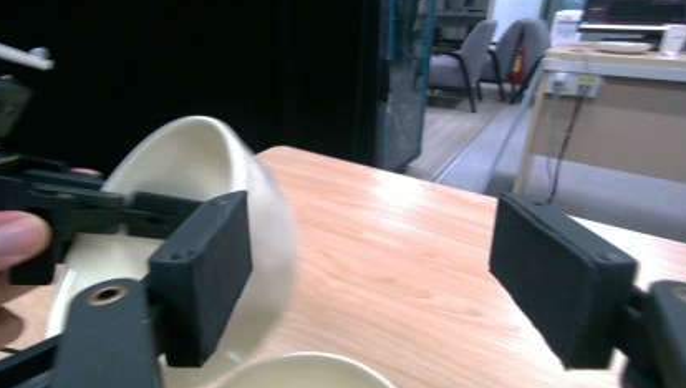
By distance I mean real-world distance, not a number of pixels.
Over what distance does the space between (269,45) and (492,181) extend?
1257 millimetres

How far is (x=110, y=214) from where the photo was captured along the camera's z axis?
178 mm

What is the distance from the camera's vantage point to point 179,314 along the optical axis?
0.067 meters

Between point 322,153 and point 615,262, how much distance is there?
158.5cm

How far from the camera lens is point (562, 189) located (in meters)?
1.942

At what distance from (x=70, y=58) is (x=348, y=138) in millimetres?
982

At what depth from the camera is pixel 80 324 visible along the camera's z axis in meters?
0.057

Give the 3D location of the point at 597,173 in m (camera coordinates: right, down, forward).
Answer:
(1.504, -0.123, 2.117)

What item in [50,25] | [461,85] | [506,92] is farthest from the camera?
[506,92]

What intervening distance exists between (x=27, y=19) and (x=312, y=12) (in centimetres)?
87.0

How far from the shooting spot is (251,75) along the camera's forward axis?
4.836 feet

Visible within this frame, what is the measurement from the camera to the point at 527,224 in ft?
0.274

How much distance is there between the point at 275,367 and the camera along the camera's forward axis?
8.15 inches

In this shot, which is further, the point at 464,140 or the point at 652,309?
the point at 464,140

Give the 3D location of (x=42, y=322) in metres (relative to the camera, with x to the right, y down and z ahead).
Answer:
(-0.283, 0.121, 0.337)

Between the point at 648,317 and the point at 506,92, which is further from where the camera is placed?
the point at 506,92

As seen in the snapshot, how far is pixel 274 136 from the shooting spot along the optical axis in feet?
5.197

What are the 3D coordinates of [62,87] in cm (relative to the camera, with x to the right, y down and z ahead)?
(-72.7, -27.7, 92.1)

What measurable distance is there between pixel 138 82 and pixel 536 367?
1203 mm

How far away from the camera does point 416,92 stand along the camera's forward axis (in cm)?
195.8

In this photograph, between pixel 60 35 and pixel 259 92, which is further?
pixel 259 92

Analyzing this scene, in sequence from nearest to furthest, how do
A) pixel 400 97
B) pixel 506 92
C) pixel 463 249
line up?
pixel 463 249 → pixel 400 97 → pixel 506 92

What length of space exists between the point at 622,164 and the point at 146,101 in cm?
171.4
